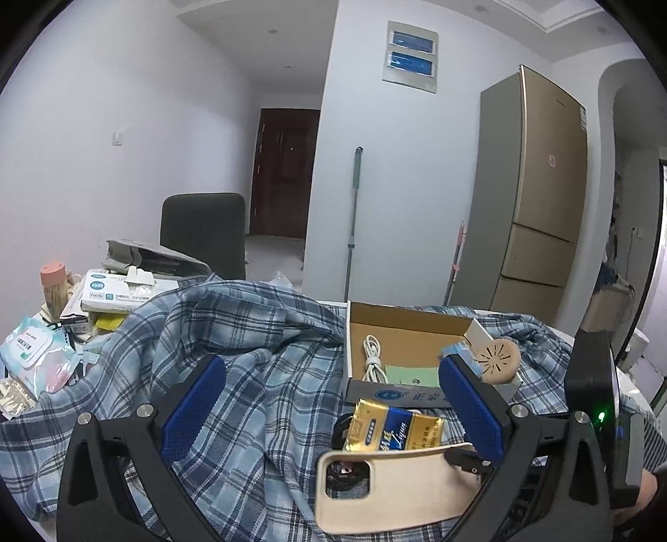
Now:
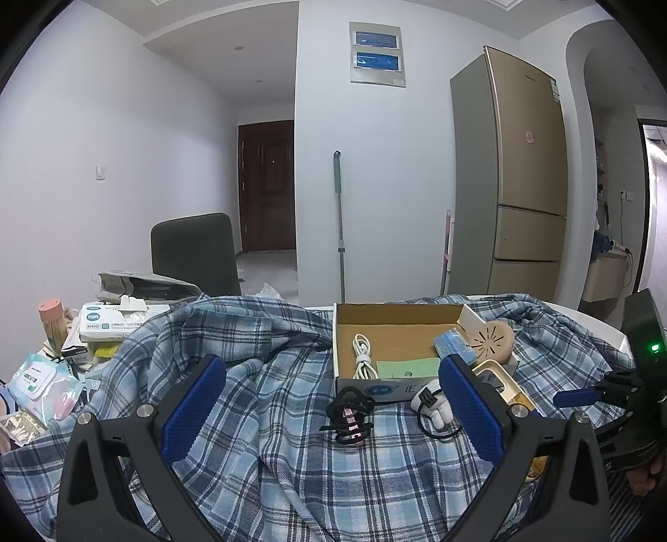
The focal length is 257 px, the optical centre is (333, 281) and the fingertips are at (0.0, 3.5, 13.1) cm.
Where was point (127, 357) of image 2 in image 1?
[132, 333]
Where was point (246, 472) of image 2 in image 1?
[252, 468]
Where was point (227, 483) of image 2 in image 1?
[230, 478]
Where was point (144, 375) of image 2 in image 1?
[148, 355]
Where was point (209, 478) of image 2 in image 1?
[209, 470]
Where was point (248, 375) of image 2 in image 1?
[256, 364]
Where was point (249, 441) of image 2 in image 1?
[255, 435]
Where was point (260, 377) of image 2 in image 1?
[268, 368]
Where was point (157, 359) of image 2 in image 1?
[165, 340]
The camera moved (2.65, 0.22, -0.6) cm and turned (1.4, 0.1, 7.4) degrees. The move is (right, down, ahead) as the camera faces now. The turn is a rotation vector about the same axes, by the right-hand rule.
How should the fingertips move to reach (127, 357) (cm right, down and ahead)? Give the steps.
In image 1: (132, 333)
Lens distortion: too large to triangulate
Estimated depth ≈ 20.7 cm
Right of the camera ≈ -22.8 cm
Down from the camera ≈ 8.3 cm
From the fingertips = (right, down, depth) − fingertips = (-22.8, 8.3, 20.7) − (0.0, 3.5, 13.1) = (-22.8, 4.8, 7.6) cm
Is that point where the fingertips would close? no
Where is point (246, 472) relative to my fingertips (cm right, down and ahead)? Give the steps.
In image 1: (252, 468)
Lens distortion: too large to triangulate
Estimated depth ≈ 16.0 cm
Right of the camera ≈ -7.2 cm
Down from the camera ≈ 15.8 cm
From the fingertips = (right, down, depth) − fingertips = (-7.2, 15.8, 16.0) − (0.0, 3.5, 13.1) = (-7.2, 12.3, 2.9) cm
Is that point where the fingertips would close? no
